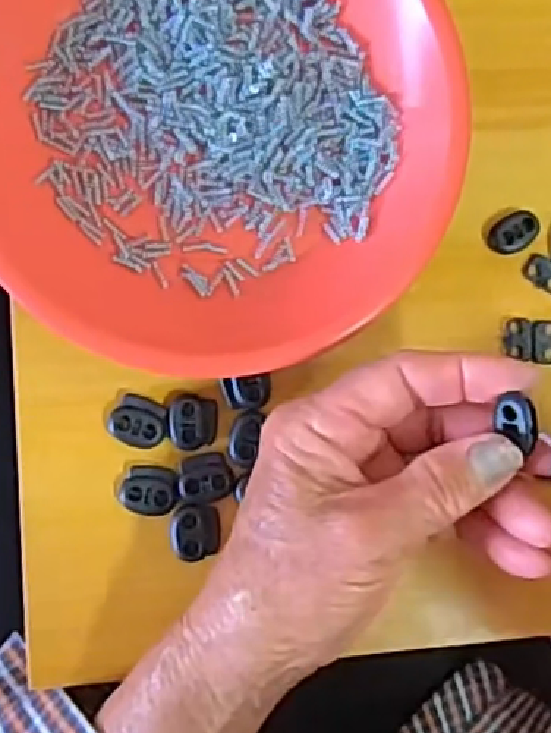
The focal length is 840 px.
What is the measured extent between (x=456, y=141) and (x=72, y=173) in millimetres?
150

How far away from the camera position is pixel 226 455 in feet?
1.094

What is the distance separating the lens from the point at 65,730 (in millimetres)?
309

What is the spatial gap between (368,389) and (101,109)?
0.495ft

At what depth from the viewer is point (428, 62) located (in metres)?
0.324

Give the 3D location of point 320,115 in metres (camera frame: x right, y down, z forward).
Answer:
(0.018, -0.101, 0.333)

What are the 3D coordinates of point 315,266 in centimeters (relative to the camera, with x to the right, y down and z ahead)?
(1.6, -4.0, 33.5)

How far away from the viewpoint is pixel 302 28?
333mm

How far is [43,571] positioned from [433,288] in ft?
0.631

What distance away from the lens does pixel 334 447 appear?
28.8 centimetres

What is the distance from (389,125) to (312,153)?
0.108ft

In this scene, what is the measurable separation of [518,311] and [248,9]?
0.543 ft

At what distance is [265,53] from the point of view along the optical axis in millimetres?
329

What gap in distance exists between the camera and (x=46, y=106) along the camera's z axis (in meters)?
0.321

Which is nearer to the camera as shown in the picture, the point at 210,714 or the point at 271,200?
the point at 210,714

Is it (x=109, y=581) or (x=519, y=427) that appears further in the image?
(x=109, y=581)

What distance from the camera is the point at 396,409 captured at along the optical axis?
290mm

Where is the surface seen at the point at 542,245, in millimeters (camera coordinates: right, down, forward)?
(113, -51, 354)

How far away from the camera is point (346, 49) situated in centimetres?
33.5

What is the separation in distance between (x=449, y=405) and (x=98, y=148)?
16.5 cm
